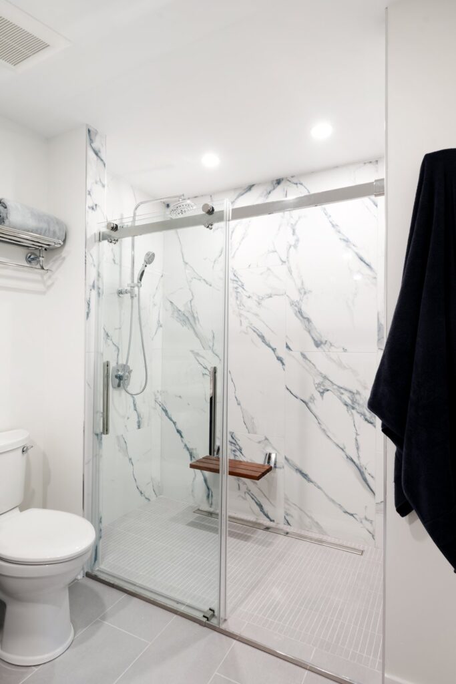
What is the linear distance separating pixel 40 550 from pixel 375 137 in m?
2.64

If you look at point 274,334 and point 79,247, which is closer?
point 79,247

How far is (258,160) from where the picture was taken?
2.59 m

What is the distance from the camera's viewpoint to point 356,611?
1960 mm

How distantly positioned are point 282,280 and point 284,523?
5.63 ft

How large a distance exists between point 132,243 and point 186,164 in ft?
2.88

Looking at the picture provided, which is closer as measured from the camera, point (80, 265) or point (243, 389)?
point (80, 265)

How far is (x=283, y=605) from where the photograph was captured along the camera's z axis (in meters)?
2.00

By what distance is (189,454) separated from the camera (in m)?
1.96

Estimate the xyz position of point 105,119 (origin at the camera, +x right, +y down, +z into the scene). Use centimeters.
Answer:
(-66, -121, 217)

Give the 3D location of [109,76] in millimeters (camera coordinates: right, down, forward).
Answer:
(-542, -1218, 1836)

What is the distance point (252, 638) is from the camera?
5.76ft

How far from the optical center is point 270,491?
2879 mm

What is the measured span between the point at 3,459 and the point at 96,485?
54 cm

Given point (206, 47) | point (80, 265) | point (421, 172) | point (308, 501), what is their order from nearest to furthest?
point (421, 172), point (206, 47), point (80, 265), point (308, 501)

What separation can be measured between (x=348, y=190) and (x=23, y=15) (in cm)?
136

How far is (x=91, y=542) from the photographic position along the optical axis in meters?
1.68

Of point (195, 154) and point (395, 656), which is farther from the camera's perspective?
point (195, 154)

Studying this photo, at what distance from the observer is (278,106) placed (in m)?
2.01

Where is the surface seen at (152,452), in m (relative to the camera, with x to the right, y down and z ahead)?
(-0.39, 0.57, 2.07)

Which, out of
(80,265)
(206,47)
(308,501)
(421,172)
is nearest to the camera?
(421,172)

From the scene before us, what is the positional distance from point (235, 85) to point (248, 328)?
1564 millimetres

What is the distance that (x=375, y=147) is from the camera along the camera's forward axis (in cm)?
239
